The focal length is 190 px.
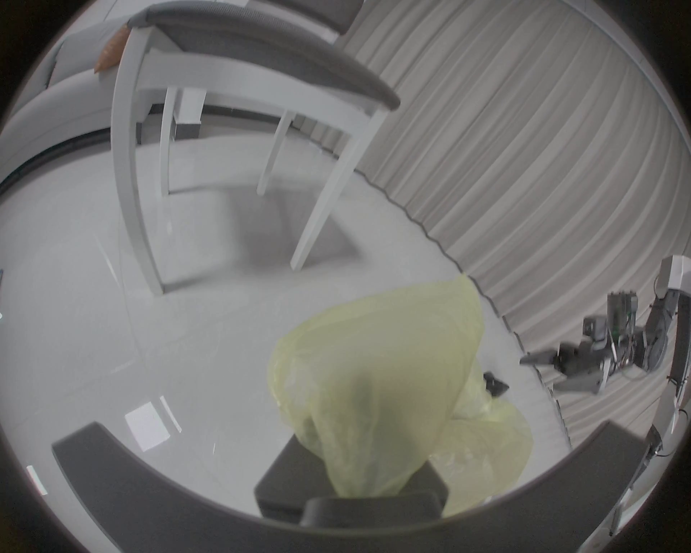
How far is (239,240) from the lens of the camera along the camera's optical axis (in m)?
0.46

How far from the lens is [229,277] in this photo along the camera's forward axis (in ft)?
1.26

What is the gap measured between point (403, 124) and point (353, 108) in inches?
52.35

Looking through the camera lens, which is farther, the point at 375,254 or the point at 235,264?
the point at 375,254

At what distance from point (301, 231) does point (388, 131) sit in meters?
1.24

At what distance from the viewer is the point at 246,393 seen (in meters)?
0.27

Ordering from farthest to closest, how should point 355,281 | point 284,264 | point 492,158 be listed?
point 492,158
point 355,281
point 284,264

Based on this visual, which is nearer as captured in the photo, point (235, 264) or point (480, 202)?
point (235, 264)

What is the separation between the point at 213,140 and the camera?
0.74 m

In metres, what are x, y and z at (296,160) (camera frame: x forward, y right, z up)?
(1.029, -0.303, 0.739)

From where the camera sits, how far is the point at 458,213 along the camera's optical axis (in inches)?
43.96

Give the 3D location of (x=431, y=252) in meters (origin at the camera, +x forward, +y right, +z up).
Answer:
(1.122, 0.554, 0.166)

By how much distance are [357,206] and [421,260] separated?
1.493 feet

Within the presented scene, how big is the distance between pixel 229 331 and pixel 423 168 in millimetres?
1436

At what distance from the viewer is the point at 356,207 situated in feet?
3.14

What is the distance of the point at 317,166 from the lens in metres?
1.12

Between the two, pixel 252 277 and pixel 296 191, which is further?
pixel 296 191

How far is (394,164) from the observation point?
1.26 m

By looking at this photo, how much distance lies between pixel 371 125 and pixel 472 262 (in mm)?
1218

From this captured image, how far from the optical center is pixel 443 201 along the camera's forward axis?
117.3 centimetres

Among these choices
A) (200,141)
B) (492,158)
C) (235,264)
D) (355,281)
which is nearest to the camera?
(235,264)

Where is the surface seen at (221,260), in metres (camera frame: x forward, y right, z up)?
(0.399, -0.300, 0.044)

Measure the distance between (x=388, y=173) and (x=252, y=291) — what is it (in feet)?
4.47
